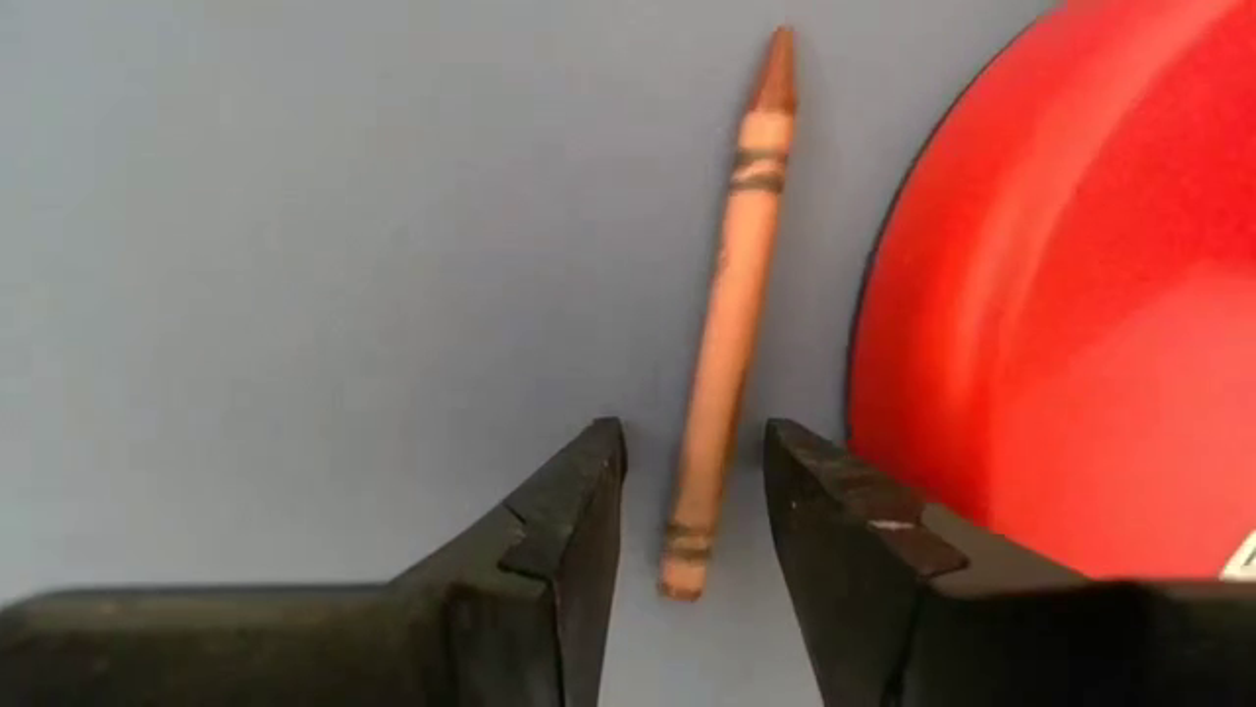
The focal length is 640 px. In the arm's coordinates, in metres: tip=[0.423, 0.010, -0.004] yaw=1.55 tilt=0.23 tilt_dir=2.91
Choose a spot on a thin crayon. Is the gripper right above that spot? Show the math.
Thin crayon: pixel (731, 317)
Spot straight below the gripper: (689, 464)
Error right in the picture ≈ 0.005 m
Error up in the picture ≈ 0.026 m
Picture right, in the arm's axes = (cos(yaw), sin(yaw)) = (cos(1.55), sin(1.55)) = (0.021, 1.000)
Picture up, in the arm's axes = (-sin(yaw), cos(yaw)) = (-1.000, 0.021)
Move = error right × picture right + error up × picture up = 0.005 × (0.021, 1.000) + 0.026 × (-1.000, 0.021) = (-0.026, 0.006) m
Target = tip + move = (0.423, 0.010) + (-0.026, 0.006) = (0.397, 0.016) m
Length of the move = √((-0.026)² + 0.006²) = 0.027 m
Lined up (within 0.02 m)? 0.027 ≥ 0.02, so no
